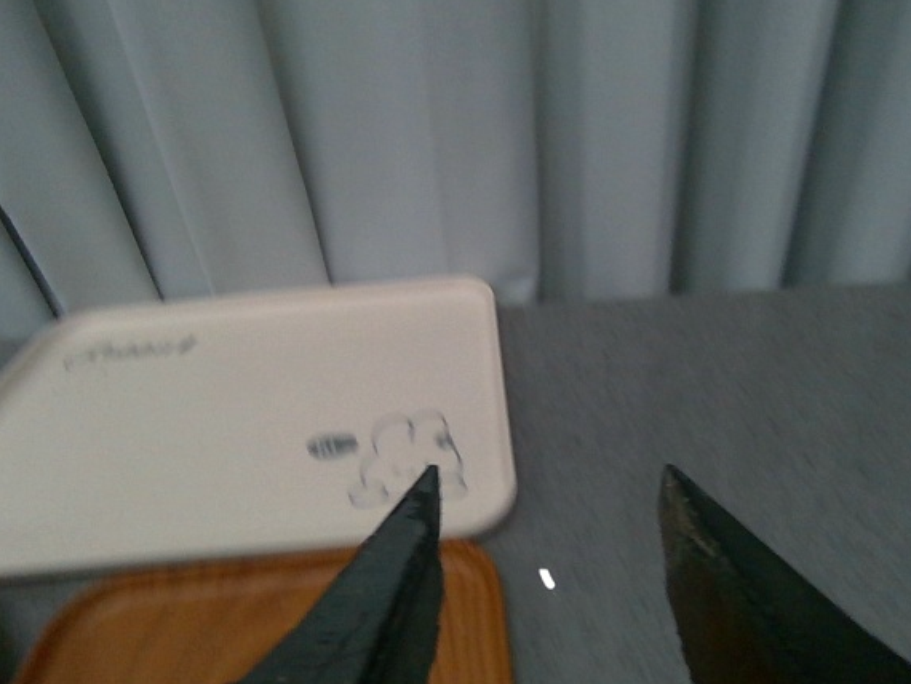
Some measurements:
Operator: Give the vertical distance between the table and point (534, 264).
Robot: 0.032 m.
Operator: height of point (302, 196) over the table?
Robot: 0.107 m.
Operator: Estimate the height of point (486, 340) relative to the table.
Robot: 0.000 m.
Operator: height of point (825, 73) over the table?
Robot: 0.172 m.
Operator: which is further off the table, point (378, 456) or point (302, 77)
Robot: Point (302, 77).
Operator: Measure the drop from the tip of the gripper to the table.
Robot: 0.212 m.
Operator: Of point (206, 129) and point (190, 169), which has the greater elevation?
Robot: Point (206, 129).
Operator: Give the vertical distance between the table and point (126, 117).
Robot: 0.175 m.
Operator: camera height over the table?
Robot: 0.289 m.
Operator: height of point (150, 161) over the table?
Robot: 0.141 m.
